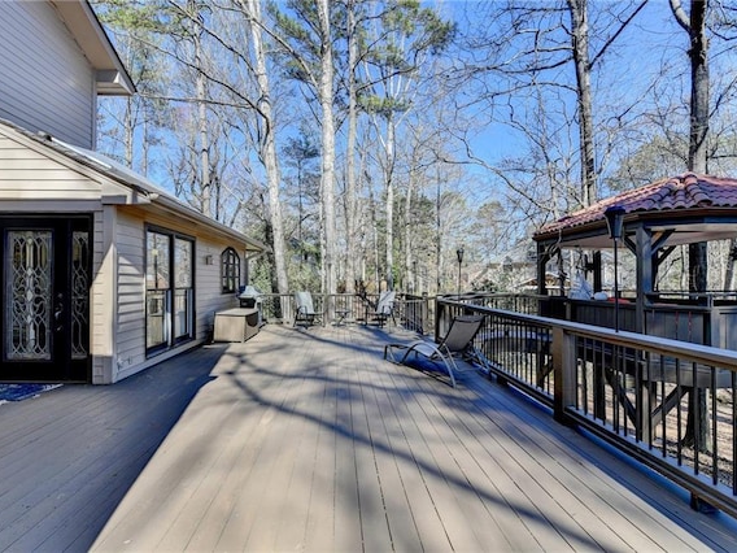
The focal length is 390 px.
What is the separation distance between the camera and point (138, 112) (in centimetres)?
1720

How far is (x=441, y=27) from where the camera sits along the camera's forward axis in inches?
508

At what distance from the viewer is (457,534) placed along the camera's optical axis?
1.82 meters

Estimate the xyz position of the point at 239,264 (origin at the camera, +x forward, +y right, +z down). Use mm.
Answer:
(10087, -3385, -324)

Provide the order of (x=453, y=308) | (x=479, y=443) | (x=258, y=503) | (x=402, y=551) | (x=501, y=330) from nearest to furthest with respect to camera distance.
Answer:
1. (x=402, y=551)
2. (x=258, y=503)
3. (x=479, y=443)
4. (x=501, y=330)
5. (x=453, y=308)

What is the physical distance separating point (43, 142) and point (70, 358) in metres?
2.48

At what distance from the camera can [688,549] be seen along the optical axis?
1739mm

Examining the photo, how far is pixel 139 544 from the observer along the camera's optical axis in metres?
1.75

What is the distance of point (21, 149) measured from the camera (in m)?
4.27

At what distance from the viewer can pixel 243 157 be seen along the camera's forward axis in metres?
18.8

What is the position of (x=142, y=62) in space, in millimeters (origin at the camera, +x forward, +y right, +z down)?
(14257, -8405, -7927)

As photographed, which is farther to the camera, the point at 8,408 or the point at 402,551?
the point at 8,408

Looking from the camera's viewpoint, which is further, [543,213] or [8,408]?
[543,213]

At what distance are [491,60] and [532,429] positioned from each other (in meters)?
9.24

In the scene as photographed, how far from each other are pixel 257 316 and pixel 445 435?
6532 millimetres

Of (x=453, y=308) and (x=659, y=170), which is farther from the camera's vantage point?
(x=659, y=170)

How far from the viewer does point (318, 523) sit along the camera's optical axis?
6.22 ft

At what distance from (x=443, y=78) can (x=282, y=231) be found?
21.5 feet

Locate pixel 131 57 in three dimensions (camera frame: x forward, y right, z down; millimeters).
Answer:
(14060, -8671, -8009)

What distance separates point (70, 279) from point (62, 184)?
3.58 ft

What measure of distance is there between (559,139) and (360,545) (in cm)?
1297

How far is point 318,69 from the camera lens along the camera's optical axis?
43.9 feet

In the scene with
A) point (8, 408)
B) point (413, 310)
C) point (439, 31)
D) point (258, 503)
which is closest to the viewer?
point (258, 503)
